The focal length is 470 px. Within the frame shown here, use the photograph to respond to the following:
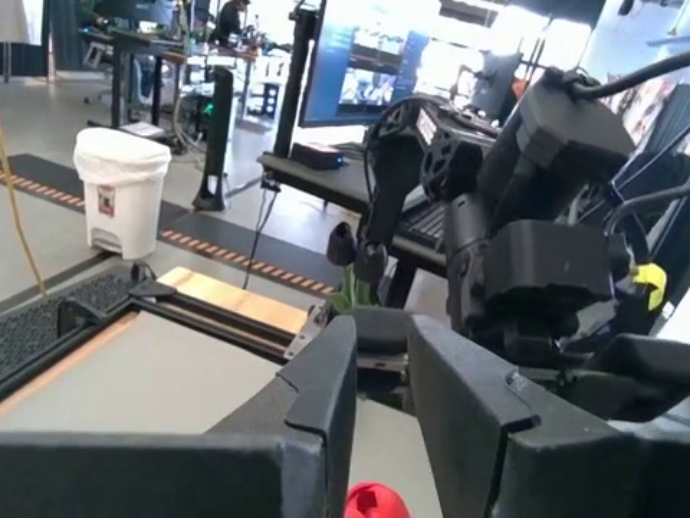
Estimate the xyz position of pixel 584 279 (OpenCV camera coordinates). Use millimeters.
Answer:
(106, 9, 207)

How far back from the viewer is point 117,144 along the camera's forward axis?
2.34m

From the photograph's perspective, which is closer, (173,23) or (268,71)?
(173,23)

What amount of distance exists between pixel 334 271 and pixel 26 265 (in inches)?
65.72

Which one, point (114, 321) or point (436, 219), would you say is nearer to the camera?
point (114, 321)

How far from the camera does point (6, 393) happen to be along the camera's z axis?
0.57m

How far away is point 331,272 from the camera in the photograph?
2.95m

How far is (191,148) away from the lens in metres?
4.33

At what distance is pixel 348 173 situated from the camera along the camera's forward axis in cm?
136.8

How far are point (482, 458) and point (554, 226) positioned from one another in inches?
6.75

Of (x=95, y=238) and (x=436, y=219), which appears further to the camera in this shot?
(x=95, y=238)

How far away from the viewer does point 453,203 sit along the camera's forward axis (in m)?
0.31

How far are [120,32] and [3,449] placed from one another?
176.23 inches

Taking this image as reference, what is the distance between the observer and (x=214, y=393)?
664 millimetres

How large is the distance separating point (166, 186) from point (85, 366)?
10.479 feet

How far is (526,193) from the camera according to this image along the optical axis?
0.26m

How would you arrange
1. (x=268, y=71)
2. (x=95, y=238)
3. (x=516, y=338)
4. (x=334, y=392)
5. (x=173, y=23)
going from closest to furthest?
(x=334, y=392)
(x=516, y=338)
(x=95, y=238)
(x=173, y=23)
(x=268, y=71)

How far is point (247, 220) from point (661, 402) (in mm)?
3271

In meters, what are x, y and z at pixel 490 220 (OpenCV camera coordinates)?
(0.088, -0.023, 0.282)

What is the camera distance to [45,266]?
2.29m

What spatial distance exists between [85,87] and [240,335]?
18.878 ft

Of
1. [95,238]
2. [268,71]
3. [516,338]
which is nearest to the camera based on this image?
[516,338]

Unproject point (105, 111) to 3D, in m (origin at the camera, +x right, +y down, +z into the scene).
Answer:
(-2.520, -1.551, 4.851)
